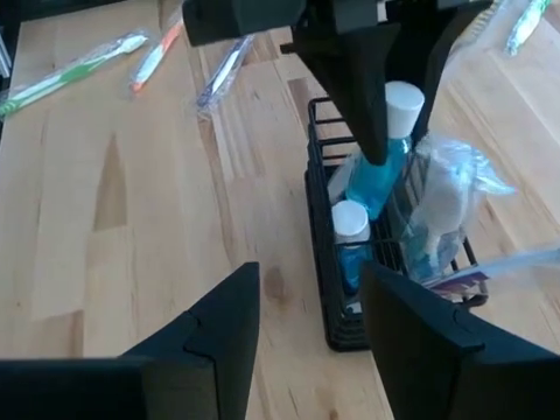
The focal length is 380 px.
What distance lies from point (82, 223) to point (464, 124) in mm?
374

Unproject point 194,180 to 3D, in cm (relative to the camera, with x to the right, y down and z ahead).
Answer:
(-8.1, -2.8, 35.6)

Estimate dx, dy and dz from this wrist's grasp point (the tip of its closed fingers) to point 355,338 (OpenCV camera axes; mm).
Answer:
(42, 72, 153)

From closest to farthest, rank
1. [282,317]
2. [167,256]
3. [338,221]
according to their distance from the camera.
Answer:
[338,221], [282,317], [167,256]

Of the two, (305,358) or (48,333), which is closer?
(305,358)

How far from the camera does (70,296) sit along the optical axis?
0.31 metres

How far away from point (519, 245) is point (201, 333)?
0.32 m

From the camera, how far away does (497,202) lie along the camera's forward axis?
323 millimetres

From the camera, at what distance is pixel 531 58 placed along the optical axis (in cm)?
40.0

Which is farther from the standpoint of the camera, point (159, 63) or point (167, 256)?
point (159, 63)

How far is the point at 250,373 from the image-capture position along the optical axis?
88mm

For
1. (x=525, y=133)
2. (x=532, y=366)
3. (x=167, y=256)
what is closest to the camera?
(x=532, y=366)

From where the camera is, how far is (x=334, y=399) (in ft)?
0.85

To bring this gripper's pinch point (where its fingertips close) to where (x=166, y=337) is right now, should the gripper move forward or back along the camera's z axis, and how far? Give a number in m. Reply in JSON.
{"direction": "back", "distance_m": 0.046}

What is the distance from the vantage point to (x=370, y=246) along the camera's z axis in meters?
0.22

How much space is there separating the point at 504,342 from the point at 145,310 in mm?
283

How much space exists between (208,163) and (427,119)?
8.65 inches

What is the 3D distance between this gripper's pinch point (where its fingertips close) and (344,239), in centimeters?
10.8

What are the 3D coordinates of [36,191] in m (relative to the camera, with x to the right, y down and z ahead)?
(-0.236, -0.018, 0.362)

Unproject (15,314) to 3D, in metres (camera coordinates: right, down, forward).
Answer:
(-0.215, 0.085, 0.304)

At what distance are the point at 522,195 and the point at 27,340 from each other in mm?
425

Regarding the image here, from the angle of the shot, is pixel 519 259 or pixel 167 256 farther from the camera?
pixel 167 256

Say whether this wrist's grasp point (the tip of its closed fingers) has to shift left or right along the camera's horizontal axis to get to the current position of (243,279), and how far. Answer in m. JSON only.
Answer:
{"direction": "left", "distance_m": 0.019}

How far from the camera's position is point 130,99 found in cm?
41.3

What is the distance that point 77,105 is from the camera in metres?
0.41

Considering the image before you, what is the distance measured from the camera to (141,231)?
1.092ft

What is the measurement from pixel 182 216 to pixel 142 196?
4.7cm
